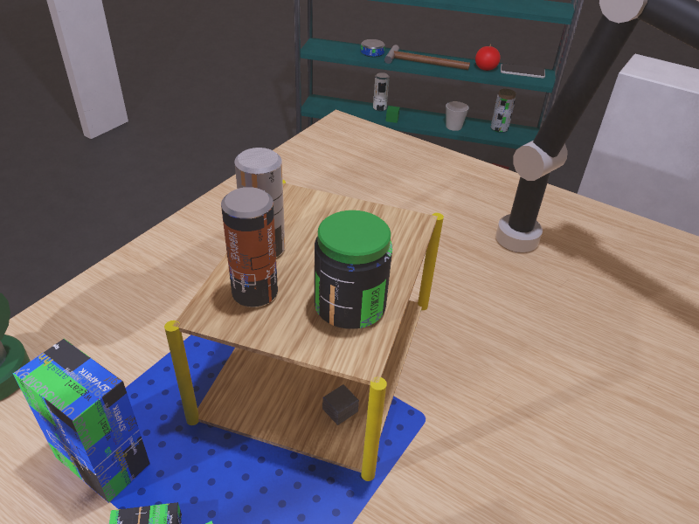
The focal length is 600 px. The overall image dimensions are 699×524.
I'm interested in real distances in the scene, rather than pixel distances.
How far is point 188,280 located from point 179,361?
305 millimetres

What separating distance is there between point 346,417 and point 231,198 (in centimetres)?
33.0

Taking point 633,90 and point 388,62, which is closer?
point 633,90

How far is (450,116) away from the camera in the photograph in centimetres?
219.0

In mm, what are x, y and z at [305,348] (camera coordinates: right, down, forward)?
(-47, 93, 646)

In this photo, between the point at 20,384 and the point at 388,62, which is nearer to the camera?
the point at 20,384

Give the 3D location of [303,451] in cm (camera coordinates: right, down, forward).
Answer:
(-5.6, 23.3, 74.4)

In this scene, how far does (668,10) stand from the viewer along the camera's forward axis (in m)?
0.72

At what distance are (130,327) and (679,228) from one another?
167.5 cm

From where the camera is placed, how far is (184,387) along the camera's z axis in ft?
2.37

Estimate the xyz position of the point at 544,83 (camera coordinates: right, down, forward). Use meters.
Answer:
(0.657, -0.601, 2.034)

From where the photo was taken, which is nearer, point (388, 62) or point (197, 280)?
point (197, 280)

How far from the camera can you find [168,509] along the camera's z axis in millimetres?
659

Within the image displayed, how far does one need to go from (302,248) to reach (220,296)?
128 mm

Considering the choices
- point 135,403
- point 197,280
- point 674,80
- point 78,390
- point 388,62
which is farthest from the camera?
point 388,62

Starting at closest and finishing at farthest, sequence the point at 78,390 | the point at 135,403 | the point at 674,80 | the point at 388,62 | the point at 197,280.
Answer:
the point at 78,390 < the point at 135,403 < the point at 197,280 < the point at 674,80 < the point at 388,62

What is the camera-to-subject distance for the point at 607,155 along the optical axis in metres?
1.88

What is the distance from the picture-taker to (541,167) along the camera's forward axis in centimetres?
94.5

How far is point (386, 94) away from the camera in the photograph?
228.2 centimetres

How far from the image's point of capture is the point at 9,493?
0.69 meters

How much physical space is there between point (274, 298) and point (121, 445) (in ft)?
0.76

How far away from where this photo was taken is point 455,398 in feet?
2.69

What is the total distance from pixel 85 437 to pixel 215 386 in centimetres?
22.0
